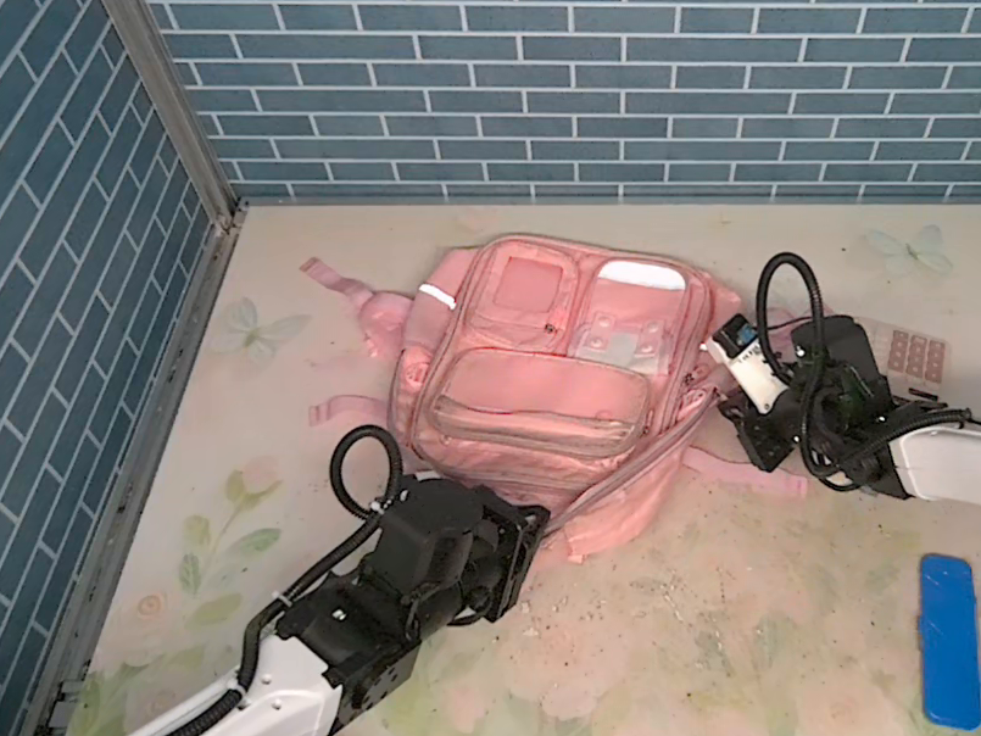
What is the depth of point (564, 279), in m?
1.10
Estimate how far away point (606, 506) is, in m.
0.84
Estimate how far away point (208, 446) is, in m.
1.00
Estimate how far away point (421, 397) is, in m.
0.97
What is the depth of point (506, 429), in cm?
89.3
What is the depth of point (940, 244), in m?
1.21
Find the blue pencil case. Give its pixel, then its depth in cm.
(949, 652), 85.4 cm
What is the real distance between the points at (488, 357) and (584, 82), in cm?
36.6
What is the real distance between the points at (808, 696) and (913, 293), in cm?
53.2
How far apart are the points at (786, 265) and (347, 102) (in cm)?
64.7
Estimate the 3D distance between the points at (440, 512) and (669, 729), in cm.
34.4
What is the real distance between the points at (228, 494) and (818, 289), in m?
0.66
